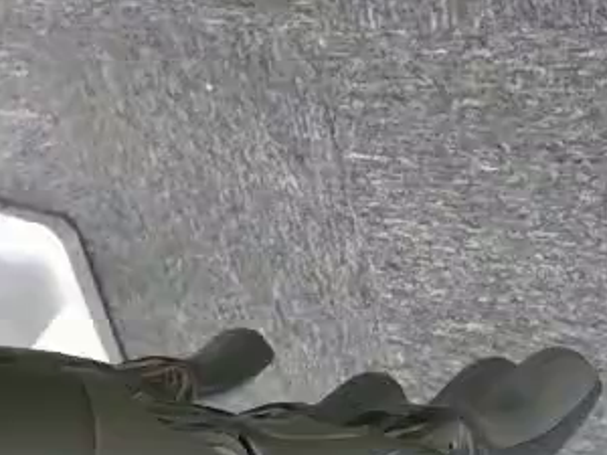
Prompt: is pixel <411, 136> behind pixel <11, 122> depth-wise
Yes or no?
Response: No

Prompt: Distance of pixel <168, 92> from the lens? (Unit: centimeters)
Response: 105.0

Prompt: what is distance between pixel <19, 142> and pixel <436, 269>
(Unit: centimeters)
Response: 71.7

